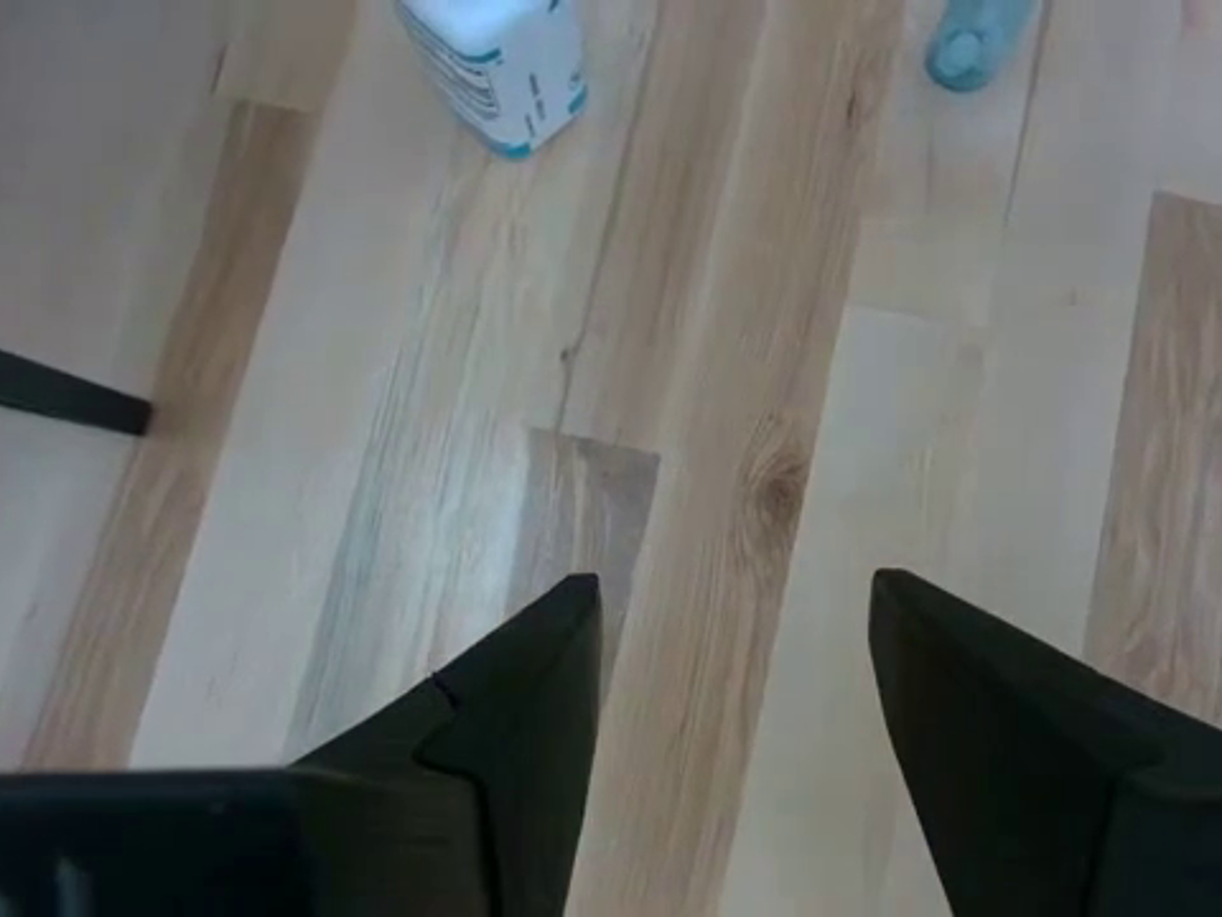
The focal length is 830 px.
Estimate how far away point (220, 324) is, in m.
0.255
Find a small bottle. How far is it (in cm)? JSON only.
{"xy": [502, 47], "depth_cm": 20.8}
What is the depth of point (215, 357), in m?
0.253
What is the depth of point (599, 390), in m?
0.250
